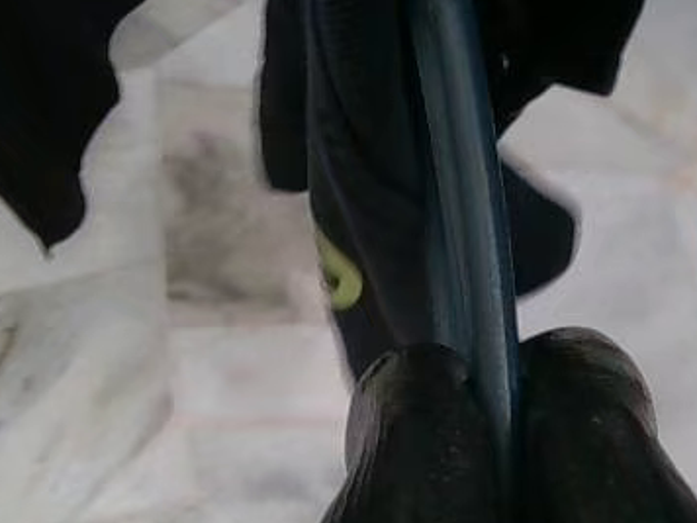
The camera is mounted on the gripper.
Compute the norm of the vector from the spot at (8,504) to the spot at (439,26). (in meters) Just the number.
0.933

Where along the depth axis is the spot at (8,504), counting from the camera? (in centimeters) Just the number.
89.7

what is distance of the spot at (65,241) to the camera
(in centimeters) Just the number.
102.2

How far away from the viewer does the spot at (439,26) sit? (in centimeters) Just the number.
10.1

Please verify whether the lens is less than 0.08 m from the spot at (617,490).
yes

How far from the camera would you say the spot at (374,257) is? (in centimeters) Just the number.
12.8

